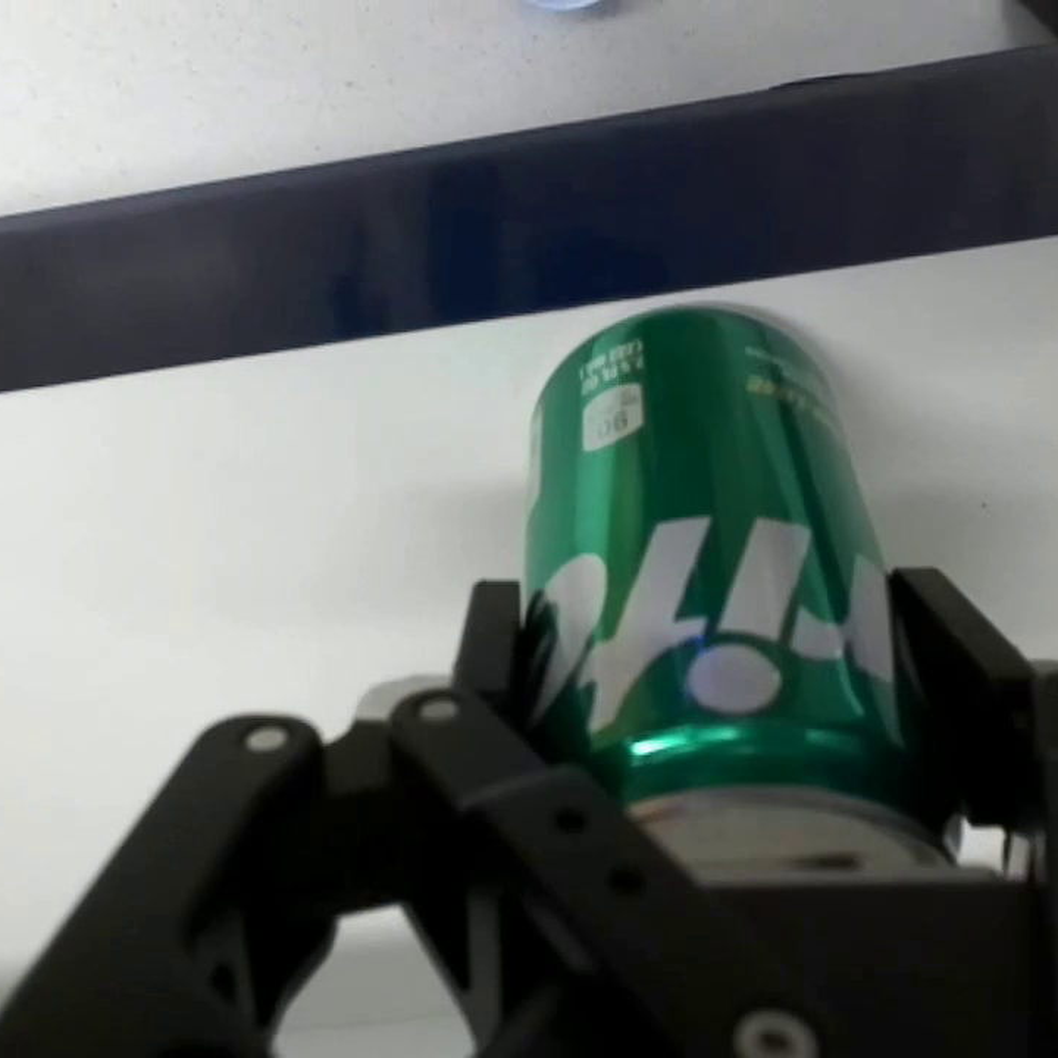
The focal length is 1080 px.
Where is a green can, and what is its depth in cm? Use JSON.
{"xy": [710, 678], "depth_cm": 12.5}
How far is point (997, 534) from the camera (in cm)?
23.8
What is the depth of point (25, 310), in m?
0.223
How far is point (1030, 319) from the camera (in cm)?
20.3
